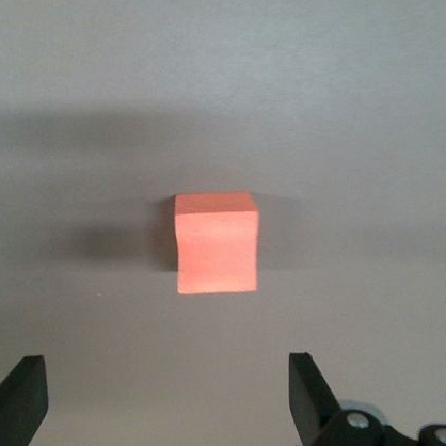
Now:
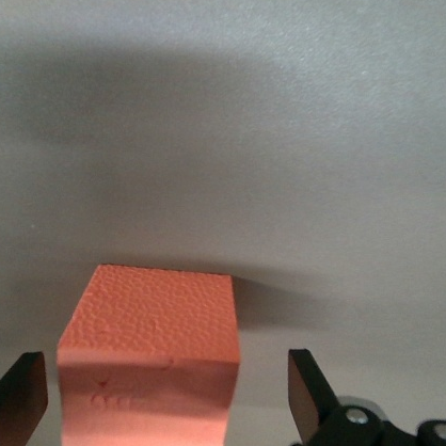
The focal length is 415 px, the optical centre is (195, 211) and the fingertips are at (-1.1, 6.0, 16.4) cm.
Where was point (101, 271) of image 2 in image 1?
[178, 198]
